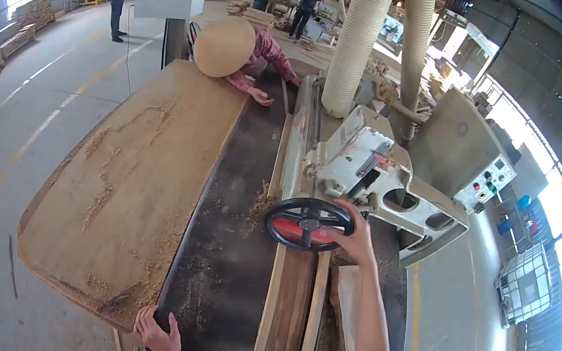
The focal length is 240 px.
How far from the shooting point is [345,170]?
660 millimetres

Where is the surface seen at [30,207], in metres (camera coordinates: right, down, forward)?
(-0.836, 0.077, 0.460)

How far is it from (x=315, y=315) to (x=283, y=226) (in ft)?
0.93

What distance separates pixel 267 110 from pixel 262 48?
47.1cm

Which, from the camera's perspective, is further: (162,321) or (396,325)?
(396,325)

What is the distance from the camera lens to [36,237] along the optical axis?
0.41 metres

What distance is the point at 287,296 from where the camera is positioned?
0.62m

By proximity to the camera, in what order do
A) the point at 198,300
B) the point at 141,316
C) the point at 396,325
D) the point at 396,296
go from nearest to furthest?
the point at 141,316, the point at 198,300, the point at 396,325, the point at 396,296

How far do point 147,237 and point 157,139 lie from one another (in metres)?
0.42

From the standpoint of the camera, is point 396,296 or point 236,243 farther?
point 396,296

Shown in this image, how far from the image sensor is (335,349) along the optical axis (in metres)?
0.56

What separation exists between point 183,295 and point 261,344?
0.25 m

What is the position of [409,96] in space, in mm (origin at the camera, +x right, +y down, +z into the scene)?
(657, -410, 1033)

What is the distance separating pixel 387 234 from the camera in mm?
937

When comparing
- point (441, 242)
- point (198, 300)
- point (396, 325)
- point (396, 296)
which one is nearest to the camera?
point (198, 300)

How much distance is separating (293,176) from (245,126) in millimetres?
407

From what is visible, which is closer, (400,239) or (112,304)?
(112,304)

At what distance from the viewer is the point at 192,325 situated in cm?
49.8

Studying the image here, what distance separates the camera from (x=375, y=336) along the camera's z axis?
36.7cm

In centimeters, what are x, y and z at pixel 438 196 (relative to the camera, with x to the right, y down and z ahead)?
(62.0, 6.1, 78.5)

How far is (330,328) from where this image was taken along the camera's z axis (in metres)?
0.61

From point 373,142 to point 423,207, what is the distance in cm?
39.9

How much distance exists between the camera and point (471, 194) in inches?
28.89
